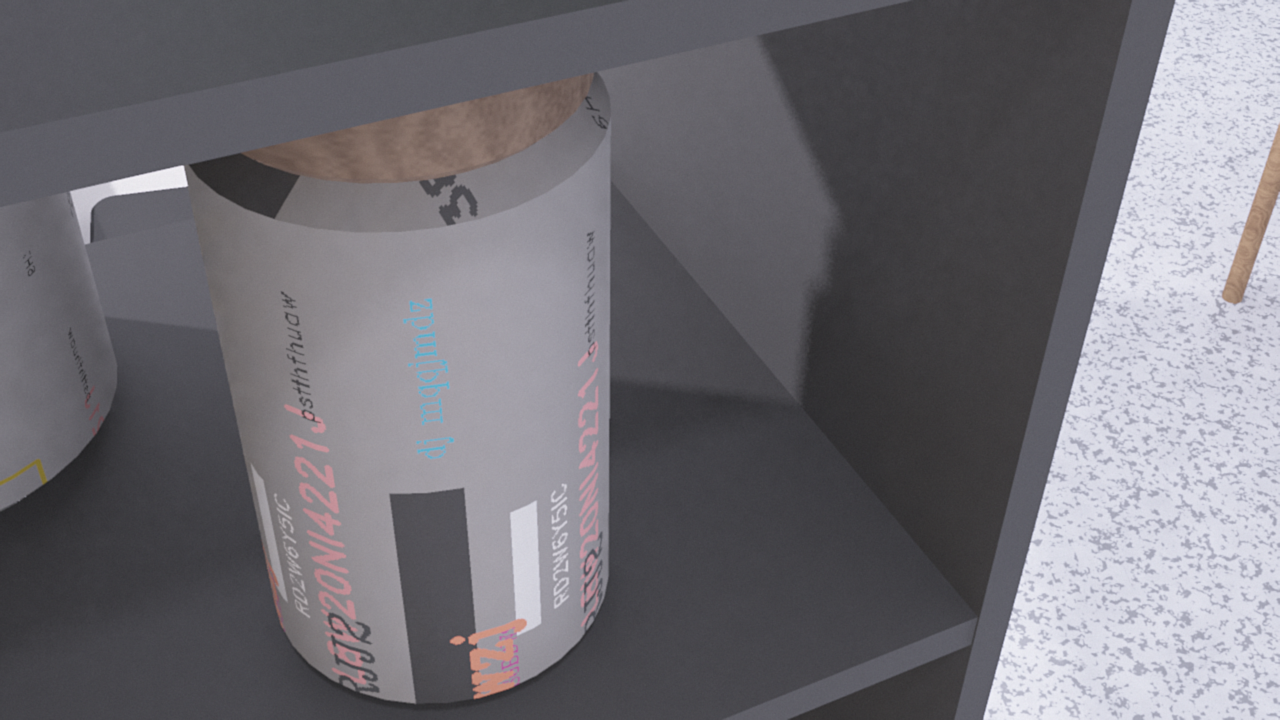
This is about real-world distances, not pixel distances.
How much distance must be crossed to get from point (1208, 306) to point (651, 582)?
1952 millimetres

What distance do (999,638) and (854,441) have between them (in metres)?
0.05

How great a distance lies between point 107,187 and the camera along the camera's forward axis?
0.70 metres

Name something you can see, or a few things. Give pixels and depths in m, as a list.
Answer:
- jar [424, 383]: 0.228 m

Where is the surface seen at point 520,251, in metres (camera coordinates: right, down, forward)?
(-0.017, -0.016, 0.220)

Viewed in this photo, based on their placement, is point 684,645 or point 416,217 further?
point 684,645

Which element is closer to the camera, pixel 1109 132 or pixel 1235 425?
pixel 1109 132

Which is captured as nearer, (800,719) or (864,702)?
(864,702)

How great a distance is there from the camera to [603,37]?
180mm

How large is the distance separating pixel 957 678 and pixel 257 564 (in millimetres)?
147

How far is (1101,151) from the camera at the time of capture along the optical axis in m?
0.23

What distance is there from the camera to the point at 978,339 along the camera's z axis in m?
0.28

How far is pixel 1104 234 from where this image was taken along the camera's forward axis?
0.807 ft

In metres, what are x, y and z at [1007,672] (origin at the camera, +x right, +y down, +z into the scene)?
(0.389, 0.330, 1.606)

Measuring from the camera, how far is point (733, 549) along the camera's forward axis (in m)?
0.32

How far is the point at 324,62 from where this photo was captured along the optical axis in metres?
0.17

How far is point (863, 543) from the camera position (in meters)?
0.32

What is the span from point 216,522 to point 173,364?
0.06m
